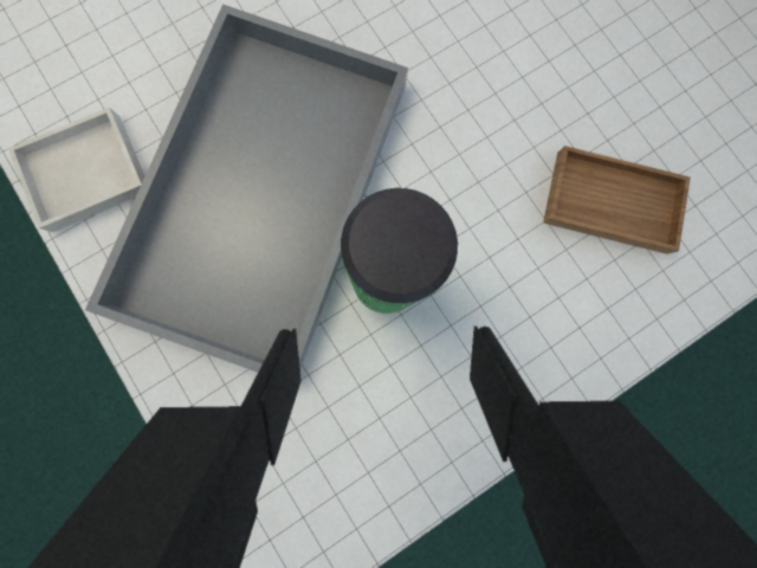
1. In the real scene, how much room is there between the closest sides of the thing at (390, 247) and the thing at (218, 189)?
0.013 m
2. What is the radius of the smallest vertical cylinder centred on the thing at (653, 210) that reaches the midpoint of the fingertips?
0.225 m
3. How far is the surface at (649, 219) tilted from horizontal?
0°
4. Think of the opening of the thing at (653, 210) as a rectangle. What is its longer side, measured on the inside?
0.098 m
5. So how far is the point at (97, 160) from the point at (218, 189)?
0.100 m
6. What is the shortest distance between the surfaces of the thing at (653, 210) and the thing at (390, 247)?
0.111 m
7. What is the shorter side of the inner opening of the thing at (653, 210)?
0.056 m
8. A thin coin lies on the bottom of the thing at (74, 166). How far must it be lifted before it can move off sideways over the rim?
0.009 m
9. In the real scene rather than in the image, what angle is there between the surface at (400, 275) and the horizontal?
0°
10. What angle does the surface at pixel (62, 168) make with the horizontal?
0°
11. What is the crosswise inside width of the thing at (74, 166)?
0.063 m
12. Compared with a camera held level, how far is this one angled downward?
83°
